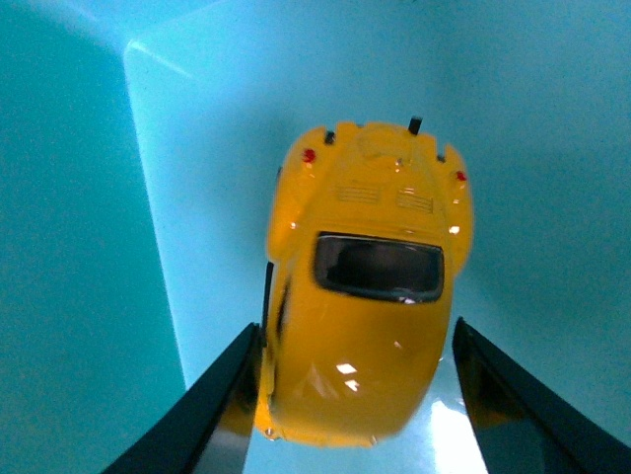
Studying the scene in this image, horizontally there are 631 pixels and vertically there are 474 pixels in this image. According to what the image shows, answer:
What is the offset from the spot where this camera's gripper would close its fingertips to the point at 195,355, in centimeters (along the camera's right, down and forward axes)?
(-6.1, 2.8, 7.1)

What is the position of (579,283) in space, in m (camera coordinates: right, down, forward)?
(0.090, 0.014, 0.132)

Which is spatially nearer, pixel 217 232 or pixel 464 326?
pixel 464 326

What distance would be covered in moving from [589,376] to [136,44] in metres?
0.221

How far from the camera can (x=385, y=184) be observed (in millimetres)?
84

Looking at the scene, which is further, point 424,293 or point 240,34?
point 240,34

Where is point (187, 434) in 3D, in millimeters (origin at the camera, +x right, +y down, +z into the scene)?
(-21, 31, 64)

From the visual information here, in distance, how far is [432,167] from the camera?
90 millimetres

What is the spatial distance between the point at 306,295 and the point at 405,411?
0.034 meters

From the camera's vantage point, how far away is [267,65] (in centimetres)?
15.8

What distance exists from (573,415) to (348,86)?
0.414 feet

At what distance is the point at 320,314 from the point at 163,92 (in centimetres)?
13.9

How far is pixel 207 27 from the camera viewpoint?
0.164 metres

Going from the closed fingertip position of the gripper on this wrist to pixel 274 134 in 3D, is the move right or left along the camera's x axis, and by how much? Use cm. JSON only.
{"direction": "left", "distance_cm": 2.5}

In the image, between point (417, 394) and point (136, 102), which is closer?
point (417, 394)

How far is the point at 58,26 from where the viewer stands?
5.66 inches

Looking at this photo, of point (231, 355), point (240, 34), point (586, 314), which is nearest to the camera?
point (231, 355)

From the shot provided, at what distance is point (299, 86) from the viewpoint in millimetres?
155

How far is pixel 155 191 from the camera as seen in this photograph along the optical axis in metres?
0.173

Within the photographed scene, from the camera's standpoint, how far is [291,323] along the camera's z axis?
0.083 metres

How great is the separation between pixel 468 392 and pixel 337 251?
43 mm

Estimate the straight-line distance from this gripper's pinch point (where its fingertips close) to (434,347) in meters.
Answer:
0.024

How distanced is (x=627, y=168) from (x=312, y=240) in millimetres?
116

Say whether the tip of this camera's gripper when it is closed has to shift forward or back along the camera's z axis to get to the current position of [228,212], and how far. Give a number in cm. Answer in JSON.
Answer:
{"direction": "forward", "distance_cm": 6.4}

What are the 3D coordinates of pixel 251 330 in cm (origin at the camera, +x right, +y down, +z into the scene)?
(-1.3, 1.9, 8.3)

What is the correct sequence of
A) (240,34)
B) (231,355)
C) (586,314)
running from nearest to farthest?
(231,355) → (586,314) → (240,34)

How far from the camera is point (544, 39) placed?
5.25 inches
